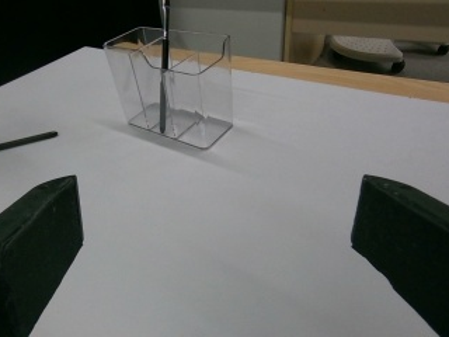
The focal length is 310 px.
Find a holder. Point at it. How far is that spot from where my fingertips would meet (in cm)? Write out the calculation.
Where the fingertips would meet: pixel (212, 186), depth ≈ 11.2 cm
Holder: pixel (187, 90), depth ≈ 28.8 cm
Ahead = object depth − fingertip depth = 28.8 − 11.2 = 17.6 cm
Right of the fingertips ≈ -1.0 cm
Down from the fingertips ≈ -8.0 cm
Straight-line distance = √(ahead² + right² + down²) = √(17.6² + (-1.0)² + (-8.0)²) = 19.4 cm
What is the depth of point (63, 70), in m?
0.570
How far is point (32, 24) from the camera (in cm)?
135.2
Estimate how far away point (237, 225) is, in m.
0.246
